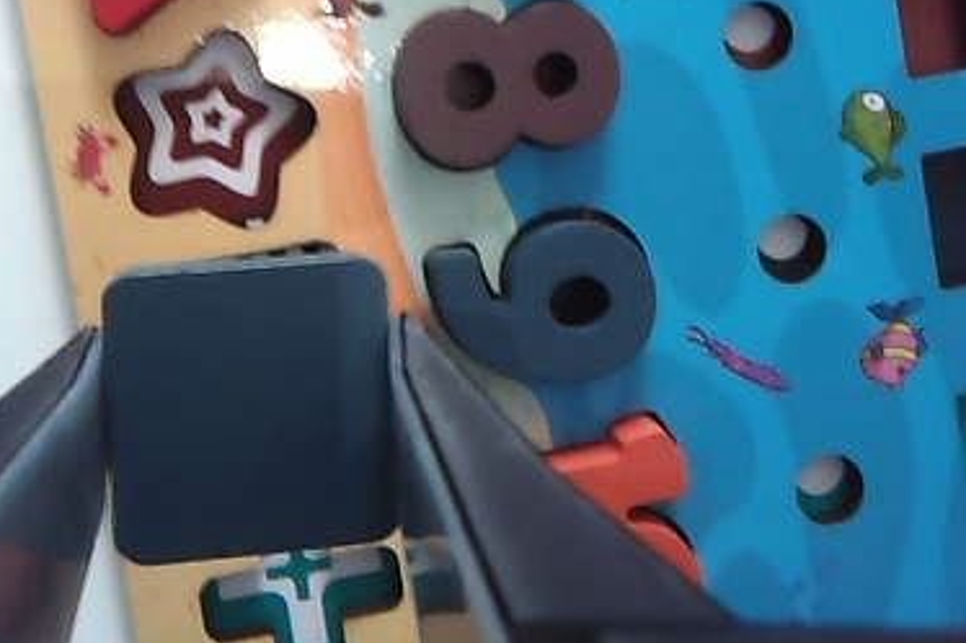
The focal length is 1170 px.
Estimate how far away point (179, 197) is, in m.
0.212
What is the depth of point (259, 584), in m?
0.219
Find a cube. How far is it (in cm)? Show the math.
Location: (249, 404)
Opposite edges: (235, 260), (265, 553)
Apparent span = √((265 - 235)² + (553 - 260)²) = 295 px
Physical span ≈ 2.9 cm
Distance from the camera = focal length × physical span / apparent span = 1170 × 2.9 / 295 = 11.5 cm
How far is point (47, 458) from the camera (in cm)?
9.3
